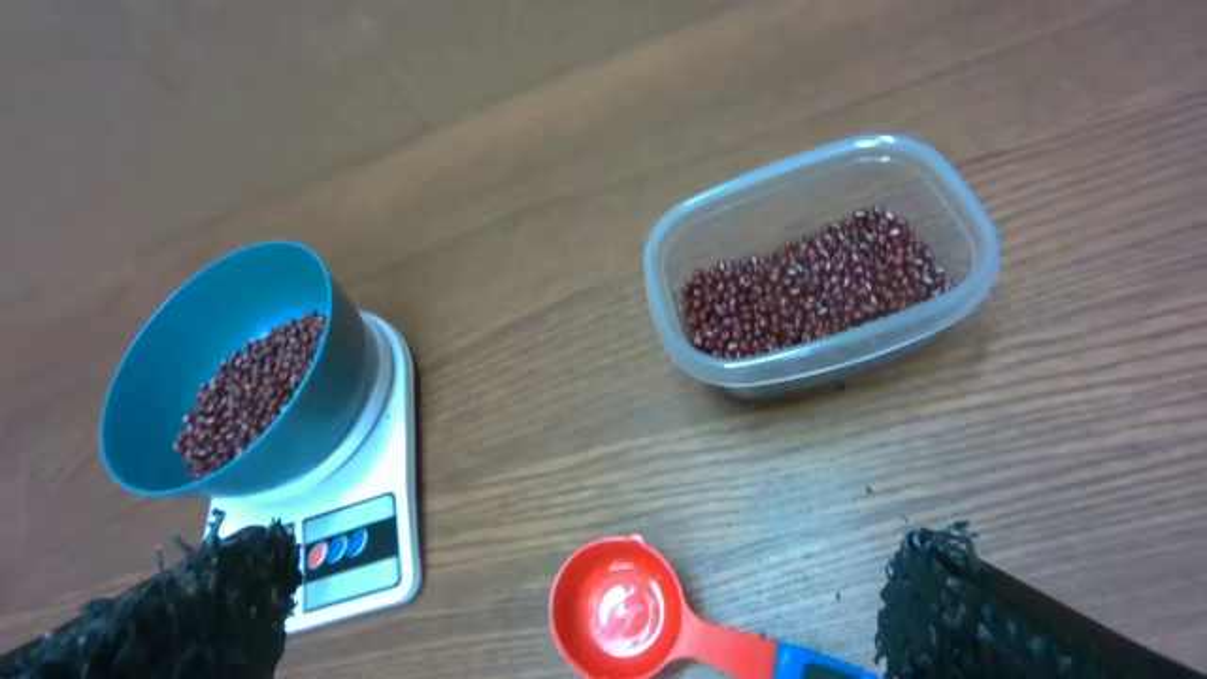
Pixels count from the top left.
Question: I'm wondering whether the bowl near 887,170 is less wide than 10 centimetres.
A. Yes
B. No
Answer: B

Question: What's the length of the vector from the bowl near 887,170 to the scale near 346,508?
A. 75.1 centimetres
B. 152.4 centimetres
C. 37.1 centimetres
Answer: C

